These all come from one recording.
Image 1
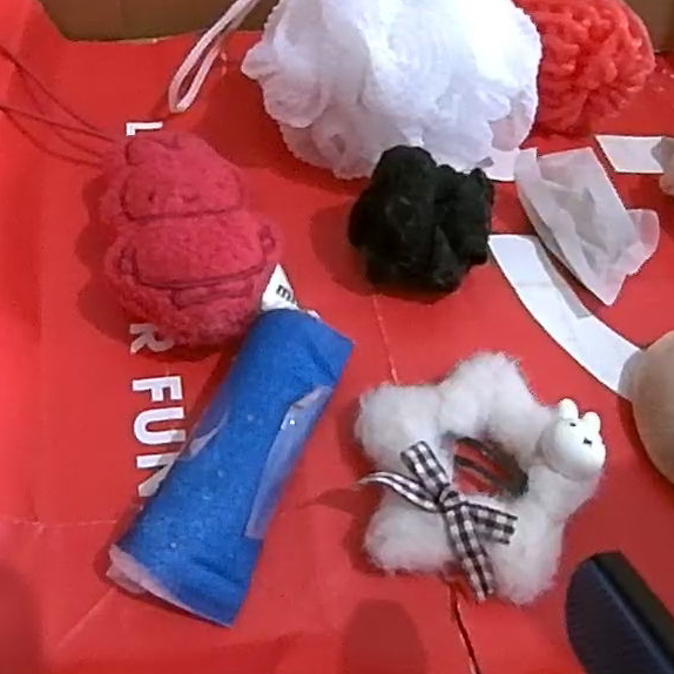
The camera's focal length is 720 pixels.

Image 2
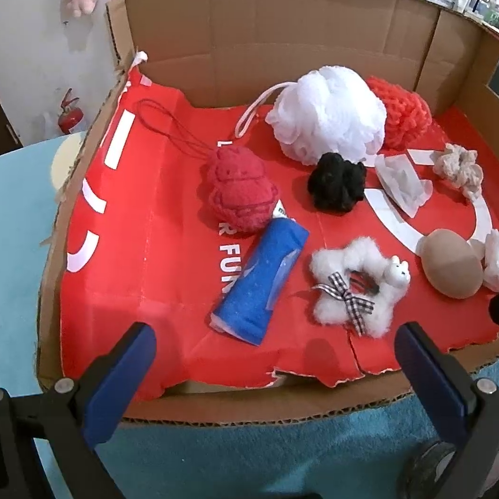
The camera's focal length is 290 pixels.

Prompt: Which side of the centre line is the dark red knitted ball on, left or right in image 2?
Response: right

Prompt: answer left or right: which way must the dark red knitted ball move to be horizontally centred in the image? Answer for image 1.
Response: right

